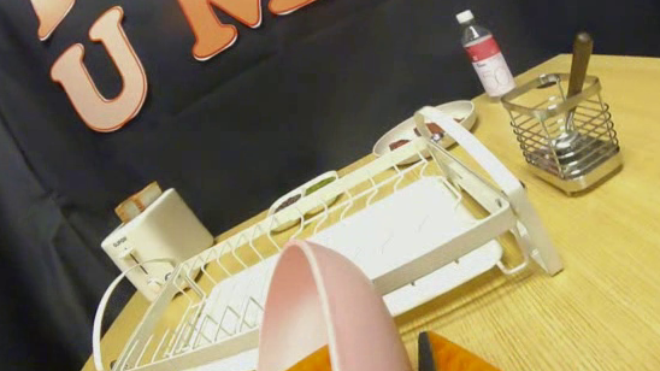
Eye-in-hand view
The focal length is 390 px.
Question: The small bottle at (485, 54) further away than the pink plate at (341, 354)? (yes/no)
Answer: yes

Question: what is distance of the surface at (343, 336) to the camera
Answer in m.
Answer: 0.110 meters

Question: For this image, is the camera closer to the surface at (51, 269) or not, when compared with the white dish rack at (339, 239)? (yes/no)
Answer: no

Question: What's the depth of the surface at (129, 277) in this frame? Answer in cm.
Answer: 60.2 centimeters

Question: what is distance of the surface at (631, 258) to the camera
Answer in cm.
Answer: 21.3 centimeters

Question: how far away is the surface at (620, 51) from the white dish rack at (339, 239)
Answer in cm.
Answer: 82.7 centimeters

